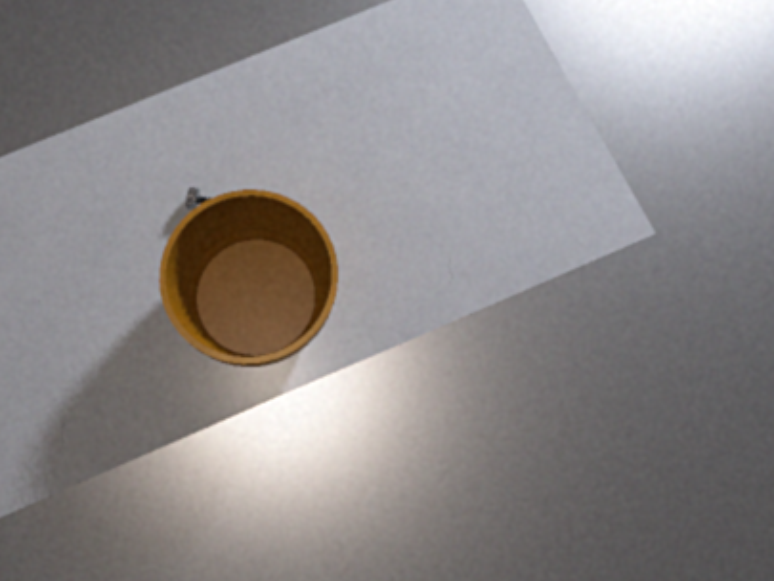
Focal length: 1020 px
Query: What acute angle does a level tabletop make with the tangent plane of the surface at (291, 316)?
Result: 0 degrees
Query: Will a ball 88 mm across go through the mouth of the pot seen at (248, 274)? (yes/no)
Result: Yes
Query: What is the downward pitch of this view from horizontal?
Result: 76 degrees
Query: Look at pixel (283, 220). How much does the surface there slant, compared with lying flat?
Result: 79 degrees
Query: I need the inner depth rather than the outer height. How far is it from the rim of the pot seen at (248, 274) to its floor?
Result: 75 mm
